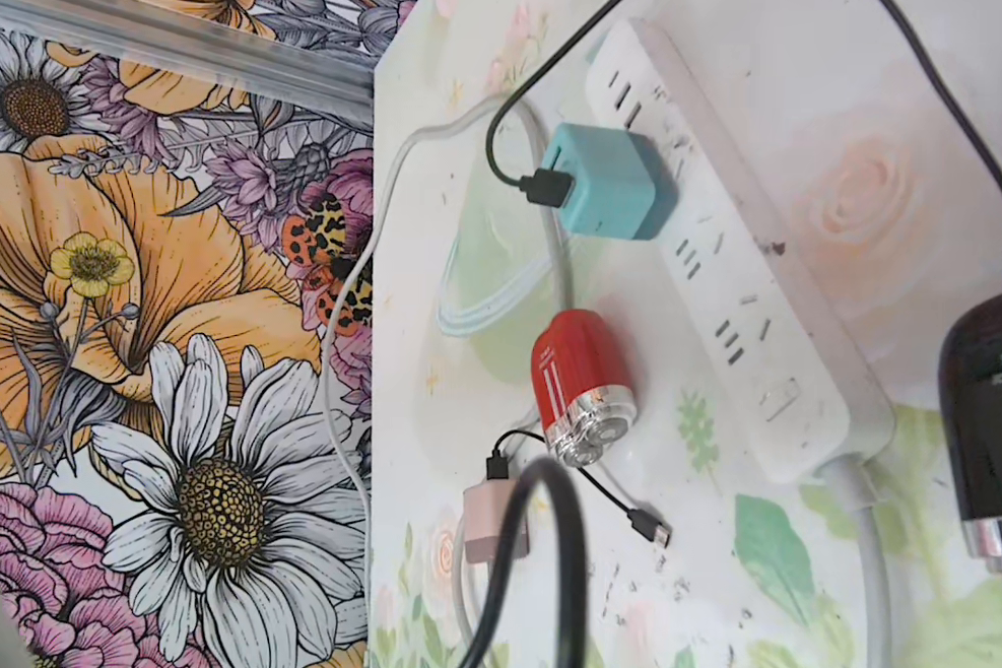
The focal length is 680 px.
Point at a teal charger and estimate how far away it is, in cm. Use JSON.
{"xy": [607, 182], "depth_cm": 26.9}
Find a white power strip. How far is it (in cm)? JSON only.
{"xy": [730, 267], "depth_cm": 26.1}
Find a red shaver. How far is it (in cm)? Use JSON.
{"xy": [577, 384], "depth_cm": 33.2}
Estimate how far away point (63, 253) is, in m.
0.643
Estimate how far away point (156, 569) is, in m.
0.651
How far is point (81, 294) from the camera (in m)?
0.646
